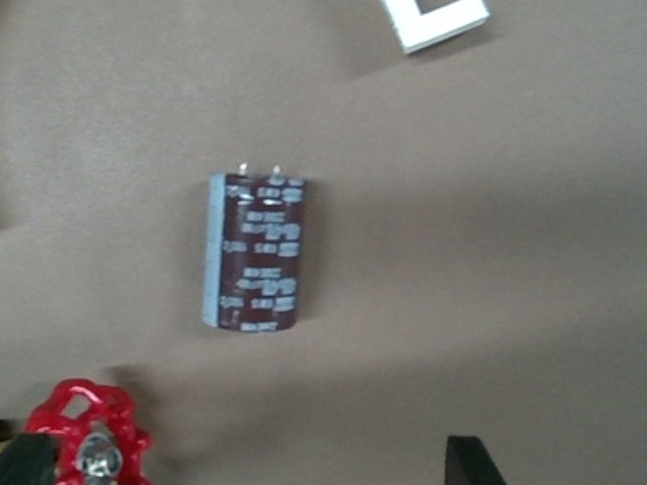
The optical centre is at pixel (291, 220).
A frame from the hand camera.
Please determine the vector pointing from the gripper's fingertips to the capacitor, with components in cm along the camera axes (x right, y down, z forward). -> (0.0, -5.9, 2.8)
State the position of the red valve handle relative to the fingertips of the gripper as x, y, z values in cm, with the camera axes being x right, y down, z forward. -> (-4.7, -0.6, 4.3)
